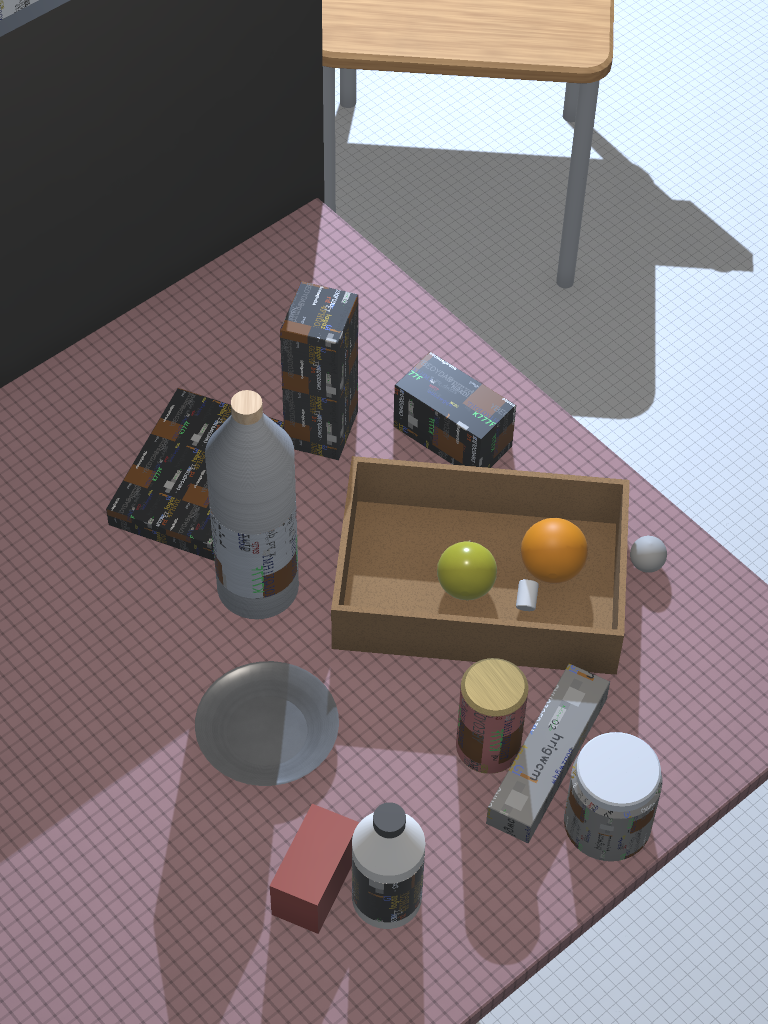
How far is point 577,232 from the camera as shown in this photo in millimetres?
3224

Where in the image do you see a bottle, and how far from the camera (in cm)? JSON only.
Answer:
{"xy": [253, 511], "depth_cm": 206.7}

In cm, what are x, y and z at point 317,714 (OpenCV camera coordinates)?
(-6.8, 20.7, 214.3)

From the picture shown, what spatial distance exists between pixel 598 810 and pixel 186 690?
18.08 inches

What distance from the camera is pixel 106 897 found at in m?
2.031

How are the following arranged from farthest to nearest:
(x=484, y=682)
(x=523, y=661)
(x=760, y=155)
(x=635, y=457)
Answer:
(x=760, y=155)
(x=635, y=457)
(x=523, y=661)
(x=484, y=682)

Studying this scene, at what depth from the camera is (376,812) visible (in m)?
1.905

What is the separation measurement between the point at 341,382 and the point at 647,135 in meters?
1.453

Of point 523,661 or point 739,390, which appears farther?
point 739,390

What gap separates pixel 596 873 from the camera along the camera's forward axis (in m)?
2.053

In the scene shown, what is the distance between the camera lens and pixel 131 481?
228.9cm

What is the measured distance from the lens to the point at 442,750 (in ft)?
6.996

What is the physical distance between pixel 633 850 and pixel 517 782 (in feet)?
0.430

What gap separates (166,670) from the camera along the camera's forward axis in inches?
85.99

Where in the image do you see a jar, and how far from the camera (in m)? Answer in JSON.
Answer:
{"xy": [613, 796], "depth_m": 1.974}

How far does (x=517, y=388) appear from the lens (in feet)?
7.926

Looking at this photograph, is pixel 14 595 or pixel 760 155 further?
pixel 760 155

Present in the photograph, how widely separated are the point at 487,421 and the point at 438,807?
0.445 m

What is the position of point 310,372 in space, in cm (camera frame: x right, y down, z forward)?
(-7.9, -14.9, 223.9)
